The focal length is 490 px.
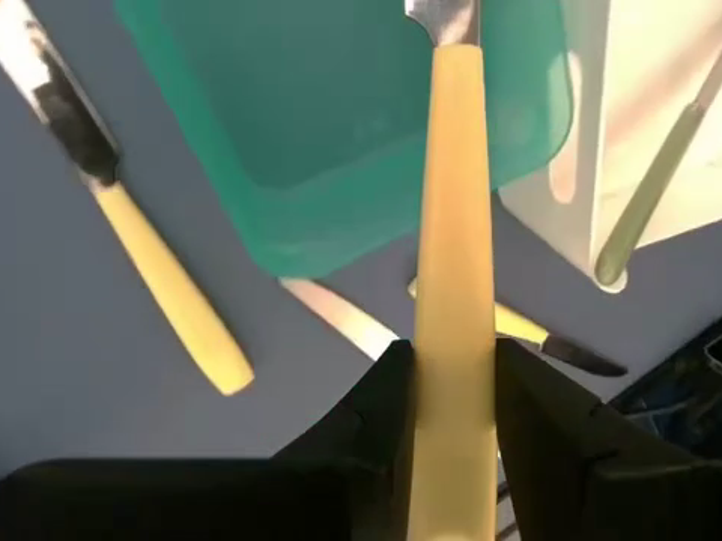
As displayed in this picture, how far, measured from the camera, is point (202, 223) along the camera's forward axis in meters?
0.22

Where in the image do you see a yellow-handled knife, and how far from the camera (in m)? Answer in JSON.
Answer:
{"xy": [450, 257], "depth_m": 0.105}

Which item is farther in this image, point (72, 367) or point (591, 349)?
point (591, 349)

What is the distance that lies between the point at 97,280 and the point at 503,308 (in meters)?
0.21

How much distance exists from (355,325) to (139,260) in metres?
0.11

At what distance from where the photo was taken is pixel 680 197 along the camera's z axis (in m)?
0.24

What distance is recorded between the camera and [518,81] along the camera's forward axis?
187 mm

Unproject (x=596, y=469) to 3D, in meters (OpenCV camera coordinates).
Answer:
(0.029, 0.025, 0.057)

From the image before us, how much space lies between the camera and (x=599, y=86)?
0.516 ft

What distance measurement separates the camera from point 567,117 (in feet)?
0.57

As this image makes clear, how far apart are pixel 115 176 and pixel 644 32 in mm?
261

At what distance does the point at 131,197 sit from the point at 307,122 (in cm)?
7.9

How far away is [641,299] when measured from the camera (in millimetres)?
336

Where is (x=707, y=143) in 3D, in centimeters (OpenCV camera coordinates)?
(21.5, -7.9, 28.2)

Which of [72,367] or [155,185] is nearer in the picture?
[155,185]

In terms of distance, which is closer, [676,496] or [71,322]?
[676,496]

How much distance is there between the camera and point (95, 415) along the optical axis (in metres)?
0.25

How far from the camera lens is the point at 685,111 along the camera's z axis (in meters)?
0.21
